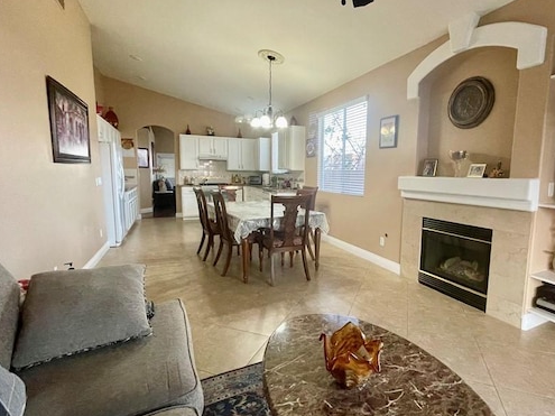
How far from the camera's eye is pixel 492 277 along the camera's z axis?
2366 millimetres

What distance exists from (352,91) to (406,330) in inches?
137

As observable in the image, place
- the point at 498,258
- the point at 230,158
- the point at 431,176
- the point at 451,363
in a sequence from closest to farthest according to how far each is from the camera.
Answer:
the point at 451,363 < the point at 498,258 < the point at 431,176 < the point at 230,158

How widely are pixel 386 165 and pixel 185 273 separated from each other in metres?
2.91

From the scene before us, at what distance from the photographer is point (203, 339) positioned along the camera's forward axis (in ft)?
7.31

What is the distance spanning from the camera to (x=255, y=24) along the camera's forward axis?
3275mm

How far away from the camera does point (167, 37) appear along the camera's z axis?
4171 mm

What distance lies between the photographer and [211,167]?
8.02 meters

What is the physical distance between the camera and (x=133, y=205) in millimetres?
7047

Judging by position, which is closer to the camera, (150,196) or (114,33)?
(114,33)

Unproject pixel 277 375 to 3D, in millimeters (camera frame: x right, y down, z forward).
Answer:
(9, 672, 1160)

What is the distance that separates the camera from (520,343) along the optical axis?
6.49 ft

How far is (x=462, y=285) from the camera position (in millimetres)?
2681

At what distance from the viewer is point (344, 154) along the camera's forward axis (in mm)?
4614

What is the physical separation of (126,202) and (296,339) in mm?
5610

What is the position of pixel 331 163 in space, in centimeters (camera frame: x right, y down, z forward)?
(100, -81, 501)

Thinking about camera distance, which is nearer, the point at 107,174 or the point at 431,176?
the point at 431,176

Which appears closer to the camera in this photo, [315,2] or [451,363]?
[451,363]

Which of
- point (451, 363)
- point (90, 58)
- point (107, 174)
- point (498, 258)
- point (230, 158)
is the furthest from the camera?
point (230, 158)

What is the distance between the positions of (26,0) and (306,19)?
7.65ft

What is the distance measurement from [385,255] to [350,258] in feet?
1.96

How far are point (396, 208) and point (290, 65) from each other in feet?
8.49

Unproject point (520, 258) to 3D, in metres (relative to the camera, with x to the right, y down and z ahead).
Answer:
(2.03, 0.42, 2.15)
